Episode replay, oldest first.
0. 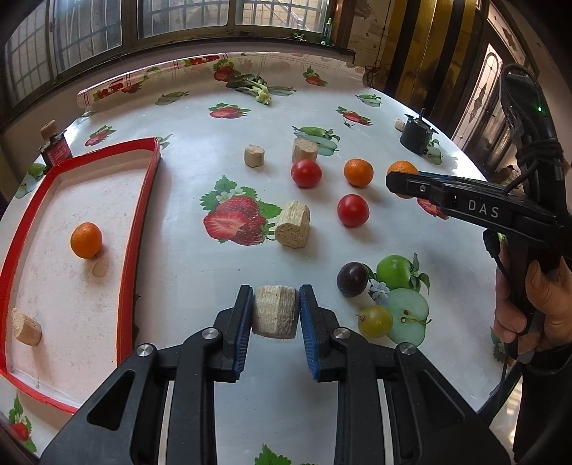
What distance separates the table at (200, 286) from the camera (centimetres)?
16.1

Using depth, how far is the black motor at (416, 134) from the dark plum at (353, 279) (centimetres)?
35.0

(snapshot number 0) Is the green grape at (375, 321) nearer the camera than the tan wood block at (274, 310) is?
No.

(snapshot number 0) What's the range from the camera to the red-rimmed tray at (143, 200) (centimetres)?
17.9

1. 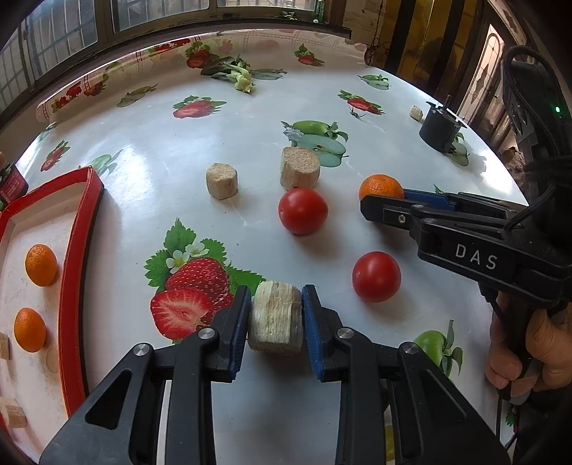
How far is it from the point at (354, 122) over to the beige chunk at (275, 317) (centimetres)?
27.0

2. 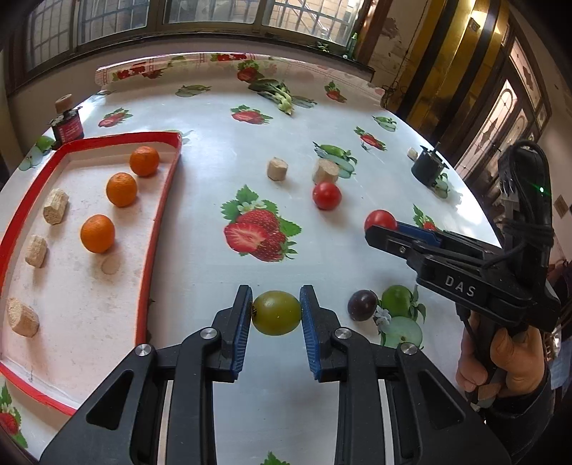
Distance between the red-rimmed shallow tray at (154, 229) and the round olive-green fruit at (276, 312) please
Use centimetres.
11.3

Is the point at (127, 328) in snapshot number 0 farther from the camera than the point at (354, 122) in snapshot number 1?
No.

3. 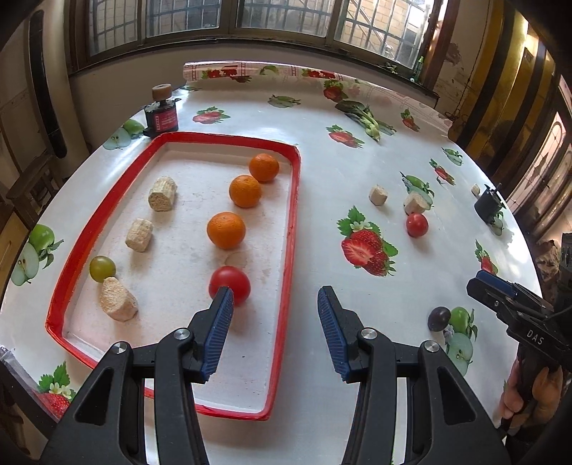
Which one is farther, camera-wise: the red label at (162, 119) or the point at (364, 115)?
point at (364, 115)

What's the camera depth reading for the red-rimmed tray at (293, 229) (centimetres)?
19.5

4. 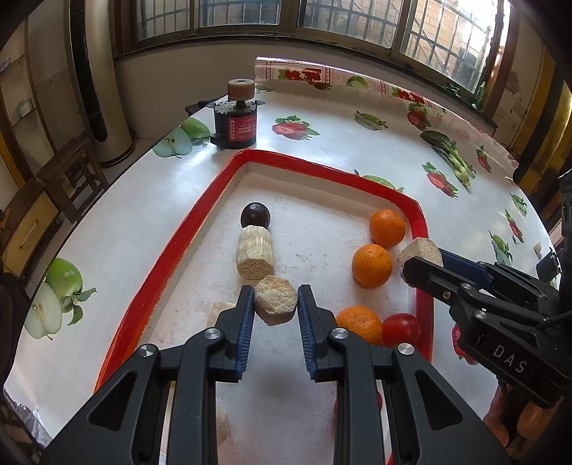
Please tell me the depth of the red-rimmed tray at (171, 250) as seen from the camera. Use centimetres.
15.1

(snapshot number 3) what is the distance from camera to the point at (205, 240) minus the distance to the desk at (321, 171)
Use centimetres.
-9.4

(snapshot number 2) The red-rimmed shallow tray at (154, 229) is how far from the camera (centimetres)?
15.4

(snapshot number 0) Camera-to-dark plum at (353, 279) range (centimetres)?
15.5

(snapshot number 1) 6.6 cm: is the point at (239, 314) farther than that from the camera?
Yes.

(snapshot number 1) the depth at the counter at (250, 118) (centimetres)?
24.0

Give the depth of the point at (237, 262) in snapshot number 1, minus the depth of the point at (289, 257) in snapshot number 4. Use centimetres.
-4.2

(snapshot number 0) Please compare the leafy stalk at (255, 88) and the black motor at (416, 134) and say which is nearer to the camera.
black motor

